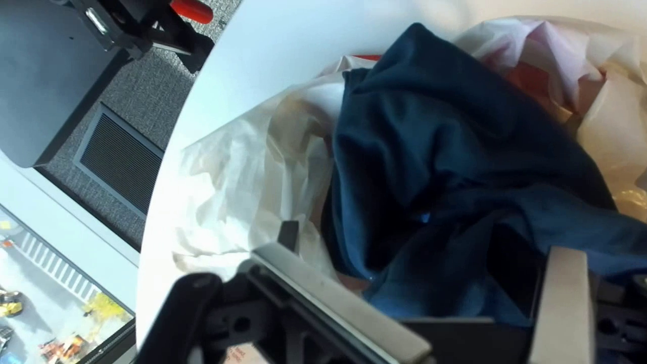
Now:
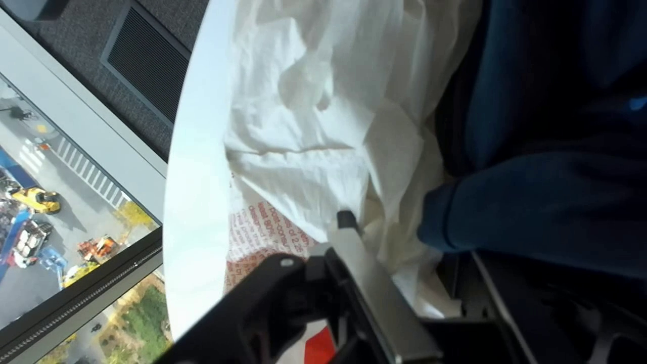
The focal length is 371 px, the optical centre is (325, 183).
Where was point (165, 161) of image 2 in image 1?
[137, 250]
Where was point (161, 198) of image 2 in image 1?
[133, 288]
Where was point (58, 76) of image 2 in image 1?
[30, 178]
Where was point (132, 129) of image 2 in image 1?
[103, 222]
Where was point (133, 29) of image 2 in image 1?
[105, 132]
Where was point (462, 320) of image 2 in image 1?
on the gripper
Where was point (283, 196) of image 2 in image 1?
hidden
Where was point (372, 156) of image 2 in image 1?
hidden
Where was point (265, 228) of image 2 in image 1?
hidden
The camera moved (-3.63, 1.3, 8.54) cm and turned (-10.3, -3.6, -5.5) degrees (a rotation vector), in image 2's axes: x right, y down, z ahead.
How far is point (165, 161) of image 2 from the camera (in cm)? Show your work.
Match in image 1: (137, 250)
Lens distortion: small
Corrected for the turn = (137, 250) rotated by (10.3, 3.6, 5.5) degrees = (165, 165)
Shift in y = 165 - 161 = 4 px, too small to triangulate
Depth ≈ 125.8 cm
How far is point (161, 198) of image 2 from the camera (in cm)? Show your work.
Match in image 1: (133, 288)
Lens distortion: small
Corrected for the turn = (133, 288) rotated by (10.3, 3.6, 5.5) degrees = (161, 200)
Shift in y = 200 - 198 = 2 px, too small to triangulate
Depth ≈ 130.2 cm
